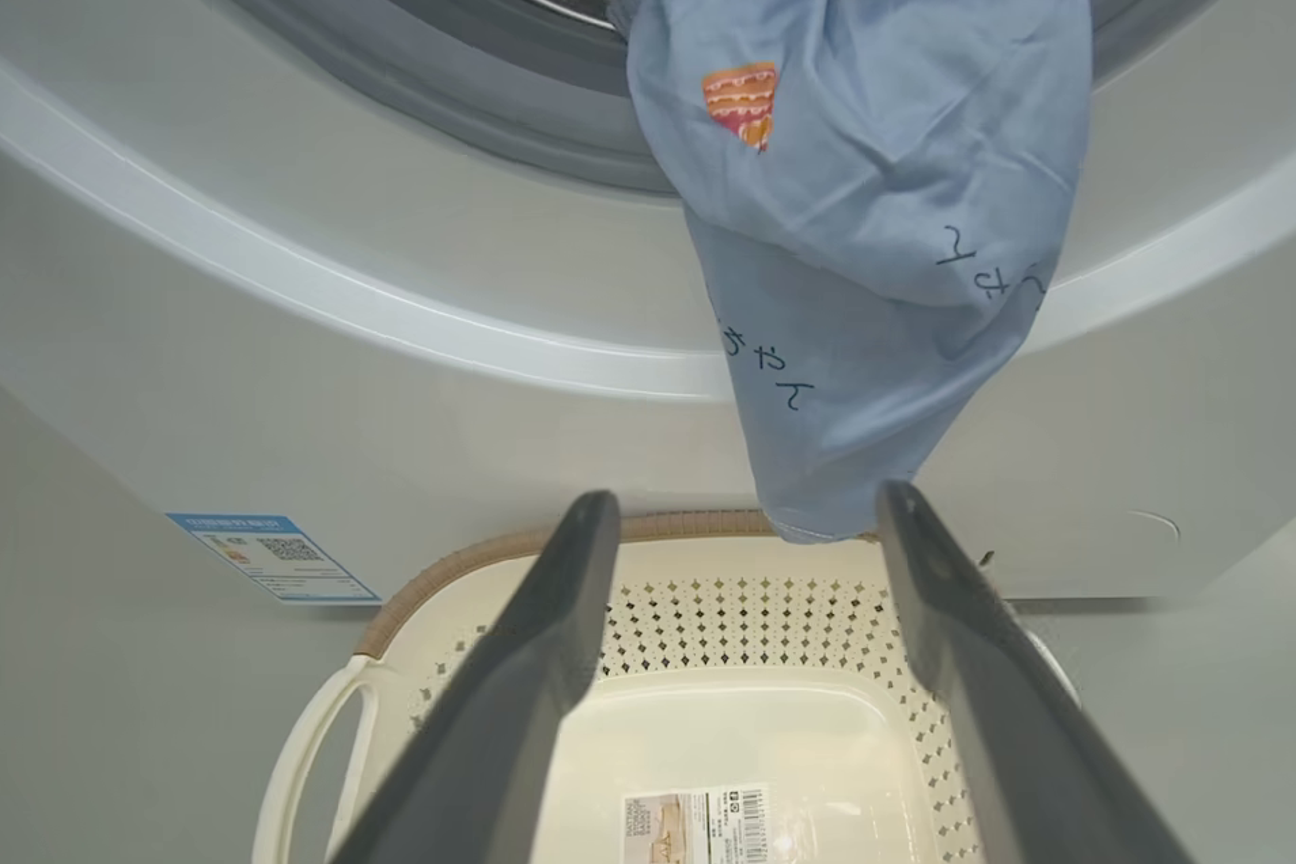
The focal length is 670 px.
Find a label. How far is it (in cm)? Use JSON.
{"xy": [694, 829], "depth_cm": 35.5}
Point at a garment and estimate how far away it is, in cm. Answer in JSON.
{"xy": [857, 65], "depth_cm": 16.7}
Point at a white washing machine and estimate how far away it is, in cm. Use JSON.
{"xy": [272, 208], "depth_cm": 22.2}
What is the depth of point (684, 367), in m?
0.257
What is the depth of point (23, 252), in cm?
21.6
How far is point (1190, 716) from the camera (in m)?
0.430
